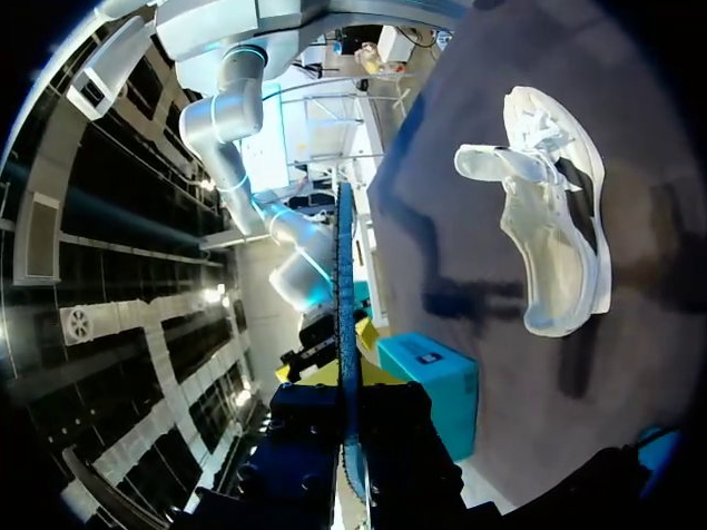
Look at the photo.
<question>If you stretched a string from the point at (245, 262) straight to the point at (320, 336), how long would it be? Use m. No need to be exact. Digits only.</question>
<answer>6.8</answer>
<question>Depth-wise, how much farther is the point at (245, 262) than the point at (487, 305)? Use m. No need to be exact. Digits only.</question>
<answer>6.0</answer>
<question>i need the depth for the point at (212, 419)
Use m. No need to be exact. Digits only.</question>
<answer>4.2</answer>
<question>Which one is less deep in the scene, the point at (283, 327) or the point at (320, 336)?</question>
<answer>point at (320, 336)</answer>
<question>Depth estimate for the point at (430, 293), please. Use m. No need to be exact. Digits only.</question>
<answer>0.6</answer>
